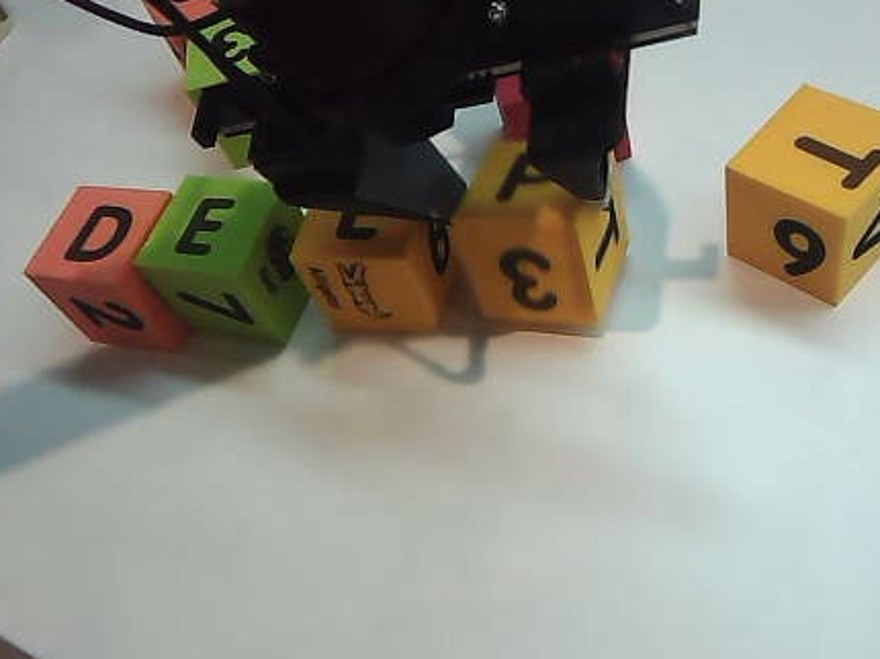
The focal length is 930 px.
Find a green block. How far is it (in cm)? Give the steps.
Pixel: (215, 258)
Opposite edges: (214, 333), (235, 178)
Apparent size = sqrt((235 - 214)**2 + (333 - 178)**2) = 156 px
Physical size ~ 6.8 cm
Distance from the camera = focal length * physical size / apparent size = 930 * 6.8 / 156 = 40.5 cm
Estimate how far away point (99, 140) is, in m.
0.52
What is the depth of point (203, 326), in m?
0.42
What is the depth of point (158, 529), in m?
0.37
